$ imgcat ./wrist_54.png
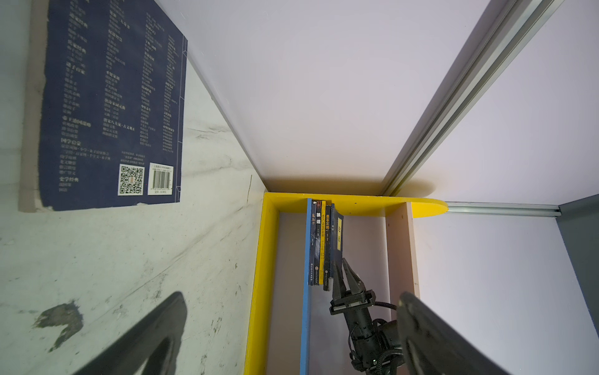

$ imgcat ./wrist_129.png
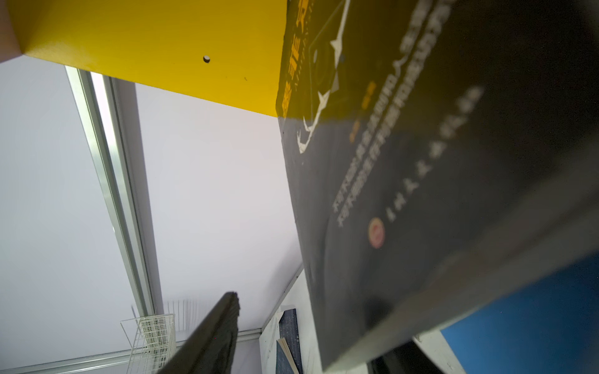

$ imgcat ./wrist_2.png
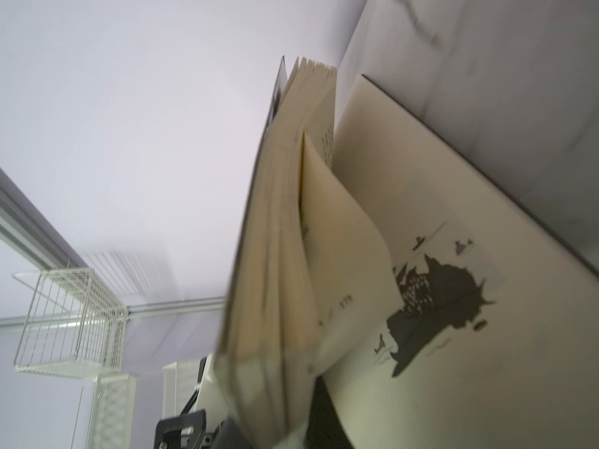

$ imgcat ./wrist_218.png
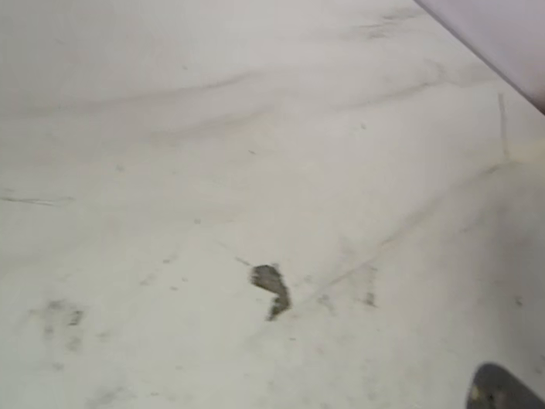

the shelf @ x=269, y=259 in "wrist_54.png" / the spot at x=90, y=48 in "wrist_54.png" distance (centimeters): 61
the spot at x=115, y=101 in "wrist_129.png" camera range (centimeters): 24
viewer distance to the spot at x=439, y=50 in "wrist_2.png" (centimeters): 13
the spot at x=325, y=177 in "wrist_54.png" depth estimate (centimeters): 65
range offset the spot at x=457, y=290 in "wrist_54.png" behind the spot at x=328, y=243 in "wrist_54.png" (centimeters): 11
